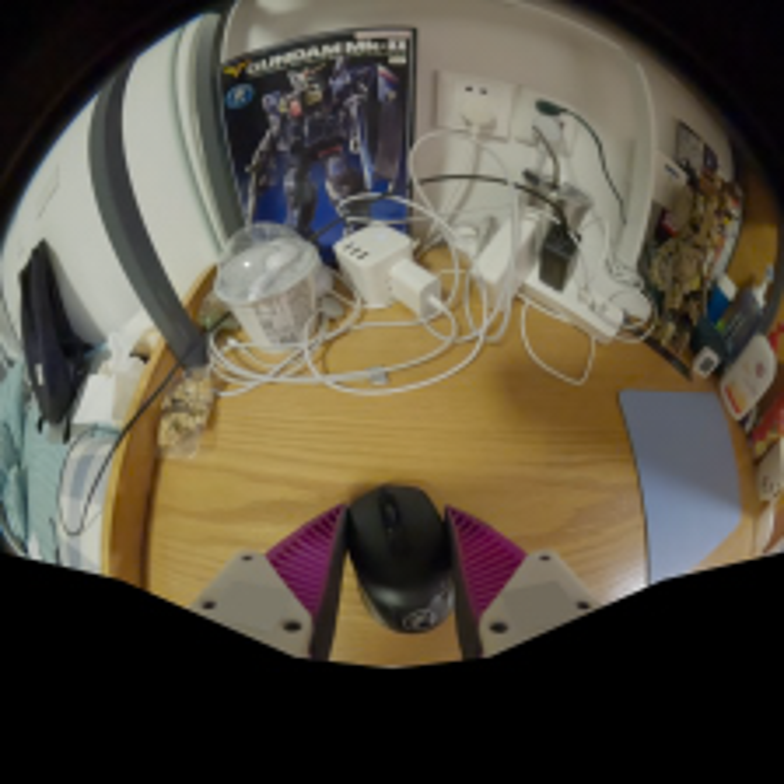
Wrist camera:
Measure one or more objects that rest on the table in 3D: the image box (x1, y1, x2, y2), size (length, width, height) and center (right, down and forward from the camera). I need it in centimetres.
1. small clear plastic bag: [158, 368, 217, 458]; [9.0, 5.8, 2.4]; [-18.5, 2.1, 23.1] cm

